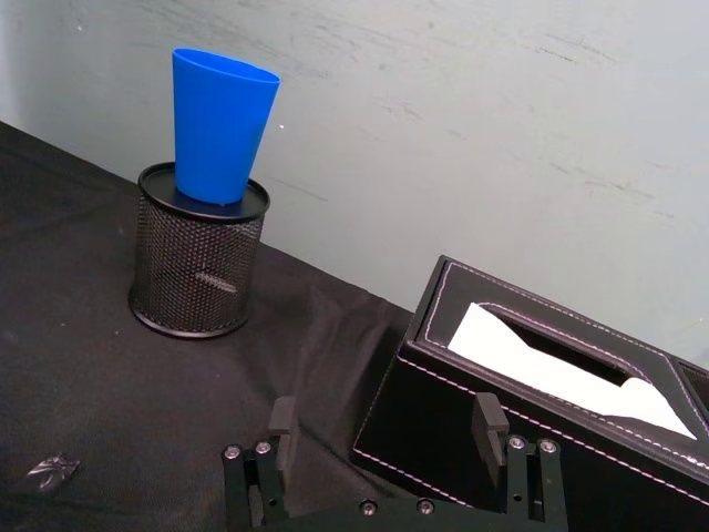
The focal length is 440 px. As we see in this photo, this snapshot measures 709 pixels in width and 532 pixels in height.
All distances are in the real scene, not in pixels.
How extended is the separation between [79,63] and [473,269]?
0.84 metres

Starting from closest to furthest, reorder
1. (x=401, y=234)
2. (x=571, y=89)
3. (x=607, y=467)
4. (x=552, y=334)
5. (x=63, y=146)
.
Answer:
(x=607, y=467)
(x=552, y=334)
(x=571, y=89)
(x=401, y=234)
(x=63, y=146)

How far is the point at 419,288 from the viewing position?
76.4 centimetres

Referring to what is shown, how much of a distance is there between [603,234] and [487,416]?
1.943ft

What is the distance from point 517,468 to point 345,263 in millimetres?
666

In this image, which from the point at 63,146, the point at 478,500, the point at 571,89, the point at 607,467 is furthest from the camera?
the point at 63,146

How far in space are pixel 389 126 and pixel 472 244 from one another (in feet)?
0.74

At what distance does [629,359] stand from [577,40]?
461mm

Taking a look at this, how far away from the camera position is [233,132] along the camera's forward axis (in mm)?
254

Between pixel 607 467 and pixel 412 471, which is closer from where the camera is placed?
pixel 607 467

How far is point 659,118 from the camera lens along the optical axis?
56.0 cm

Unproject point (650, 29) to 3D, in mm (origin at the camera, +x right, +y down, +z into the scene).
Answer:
(363, -290, 528)

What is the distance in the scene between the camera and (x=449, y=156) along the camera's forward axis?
659mm

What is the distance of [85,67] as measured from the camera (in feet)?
2.59

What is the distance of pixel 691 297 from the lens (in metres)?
0.64

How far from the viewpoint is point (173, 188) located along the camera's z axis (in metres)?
0.28

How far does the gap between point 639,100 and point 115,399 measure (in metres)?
0.66

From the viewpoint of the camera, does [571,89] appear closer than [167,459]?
No

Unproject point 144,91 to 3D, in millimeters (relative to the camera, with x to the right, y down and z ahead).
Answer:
(-373, -313, 773)

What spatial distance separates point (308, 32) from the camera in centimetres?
64.9

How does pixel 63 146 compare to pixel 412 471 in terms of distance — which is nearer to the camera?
pixel 412 471

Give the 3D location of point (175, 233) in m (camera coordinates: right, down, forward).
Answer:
(-0.107, -0.020, 0.262)

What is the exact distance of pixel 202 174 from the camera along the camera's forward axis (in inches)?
10.55
